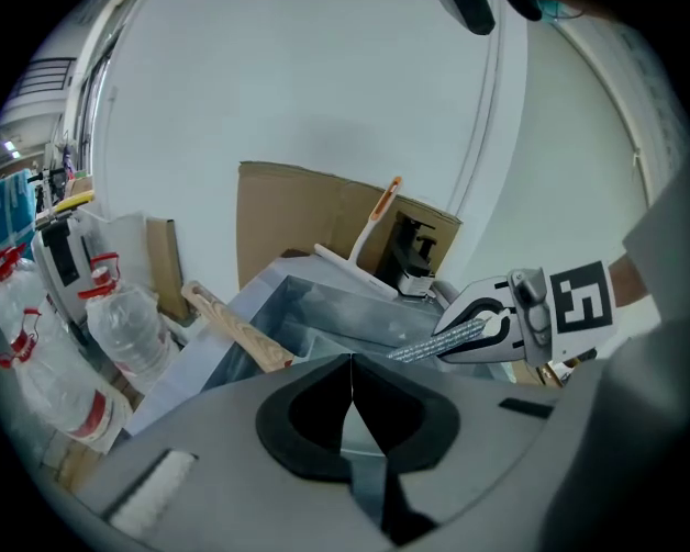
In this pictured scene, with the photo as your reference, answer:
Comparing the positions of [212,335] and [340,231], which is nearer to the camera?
[212,335]

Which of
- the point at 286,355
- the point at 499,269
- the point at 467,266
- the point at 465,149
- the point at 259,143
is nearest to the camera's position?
the point at 286,355

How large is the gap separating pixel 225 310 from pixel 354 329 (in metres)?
0.276

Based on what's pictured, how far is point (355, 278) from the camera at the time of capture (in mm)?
372

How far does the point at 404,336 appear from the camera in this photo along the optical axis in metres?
0.370

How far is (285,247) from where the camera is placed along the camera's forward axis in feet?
1.465

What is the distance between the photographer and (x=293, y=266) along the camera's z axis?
35.5cm

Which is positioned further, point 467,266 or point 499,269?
point 499,269

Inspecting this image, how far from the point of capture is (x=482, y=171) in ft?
1.002

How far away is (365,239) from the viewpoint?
34.9 centimetres

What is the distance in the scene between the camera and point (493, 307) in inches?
5.91

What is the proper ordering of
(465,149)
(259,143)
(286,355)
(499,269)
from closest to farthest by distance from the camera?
(286,355) < (465,149) < (259,143) < (499,269)

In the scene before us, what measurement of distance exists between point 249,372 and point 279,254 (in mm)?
325

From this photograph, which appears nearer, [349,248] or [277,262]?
[277,262]

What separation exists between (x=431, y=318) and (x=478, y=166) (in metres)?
0.403

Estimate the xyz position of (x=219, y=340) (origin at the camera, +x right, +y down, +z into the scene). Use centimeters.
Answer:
(-14.8, 7.7, 16.2)

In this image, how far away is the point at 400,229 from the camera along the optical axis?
0.298 m

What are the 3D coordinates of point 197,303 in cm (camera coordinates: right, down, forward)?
(-16.5, 3.1, 14.9)

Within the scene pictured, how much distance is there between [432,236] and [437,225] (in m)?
0.031

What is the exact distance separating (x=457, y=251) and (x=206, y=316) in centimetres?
54.6

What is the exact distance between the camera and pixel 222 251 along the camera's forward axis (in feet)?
1.626

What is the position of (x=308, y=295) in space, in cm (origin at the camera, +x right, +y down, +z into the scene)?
(-7.7, 4.2, 34.1)

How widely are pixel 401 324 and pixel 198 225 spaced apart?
2.336 feet
